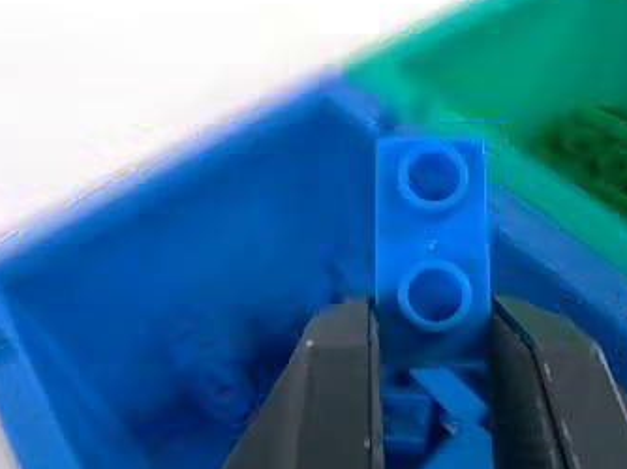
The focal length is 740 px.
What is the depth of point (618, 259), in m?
0.156
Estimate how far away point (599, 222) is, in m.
0.164
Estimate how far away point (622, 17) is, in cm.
25.9
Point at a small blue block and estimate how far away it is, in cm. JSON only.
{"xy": [430, 181], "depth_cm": 10.2}
